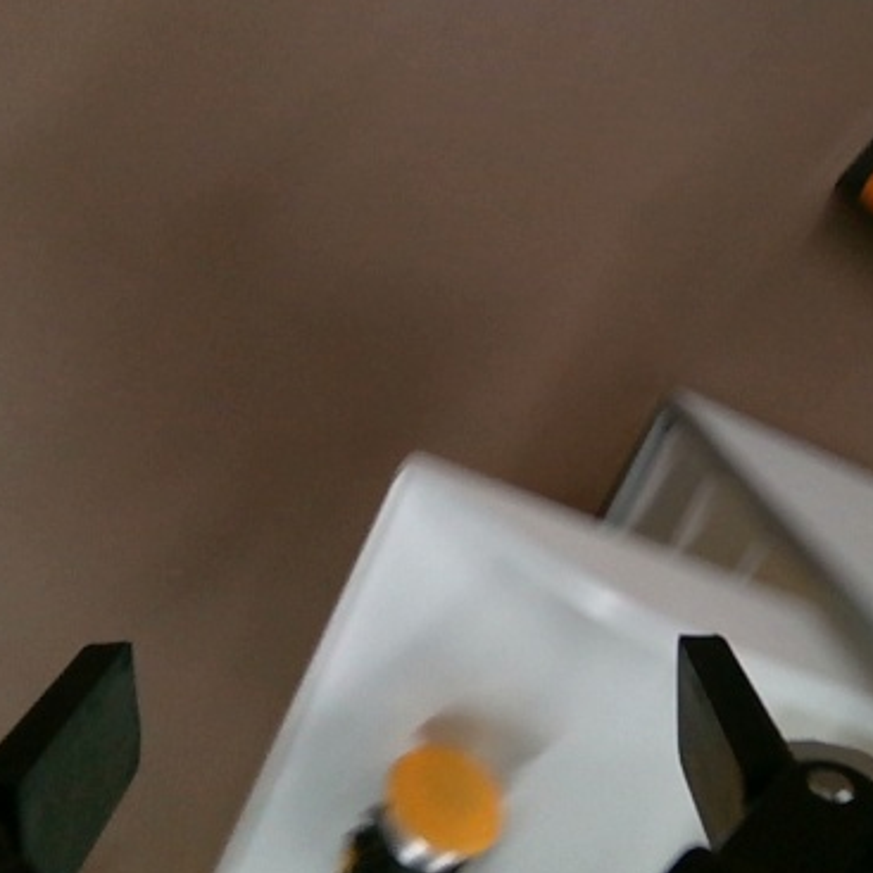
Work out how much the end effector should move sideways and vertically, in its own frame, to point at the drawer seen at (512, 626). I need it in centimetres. Move the gripper 2.5 cm right and 4.8 cm down.
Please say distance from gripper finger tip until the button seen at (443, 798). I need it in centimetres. Something like 14.6 cm.
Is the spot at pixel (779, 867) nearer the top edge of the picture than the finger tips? No.
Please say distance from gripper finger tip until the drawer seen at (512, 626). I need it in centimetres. Something like 12.7 cm.
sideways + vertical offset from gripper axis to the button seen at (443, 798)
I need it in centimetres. In the tool frame, pointing the fingers straight at the button seen at (443, 798) calls for a shift of 0.4 cm right and 10.0 cm down.
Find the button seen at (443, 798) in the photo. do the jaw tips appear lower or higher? The jaw tips are higher in the photo.
